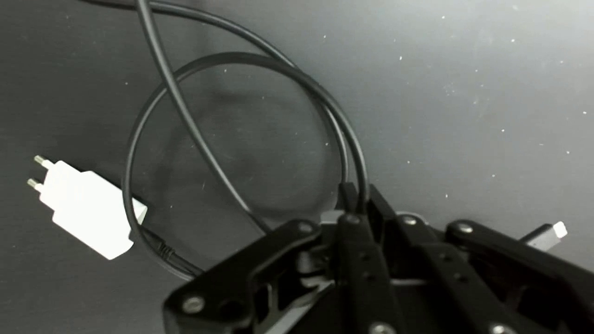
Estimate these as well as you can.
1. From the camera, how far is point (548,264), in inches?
4.0 in
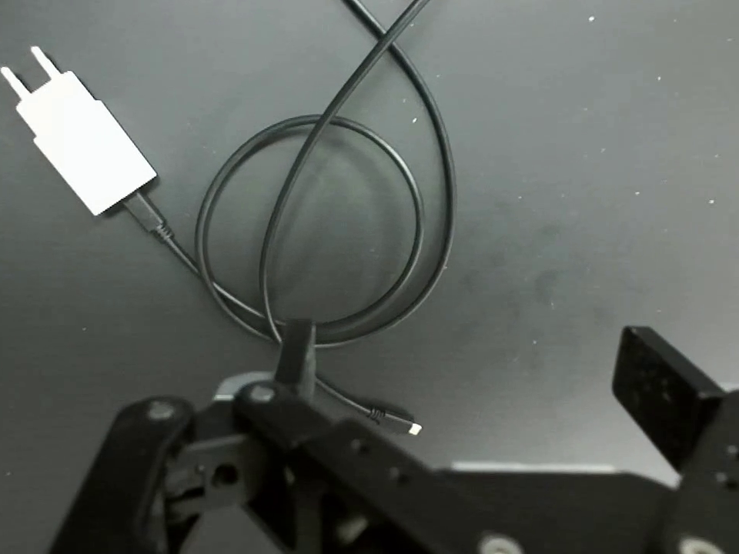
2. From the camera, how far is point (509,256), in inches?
15.0 in
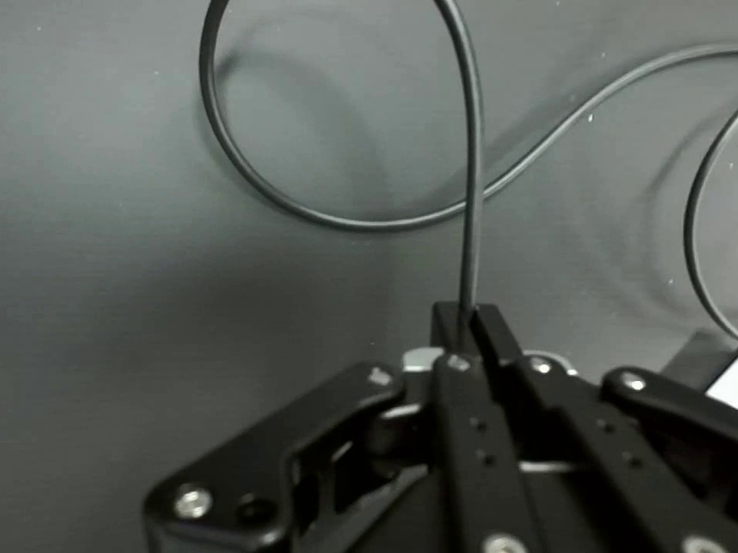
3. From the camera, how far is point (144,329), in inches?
9.0 in
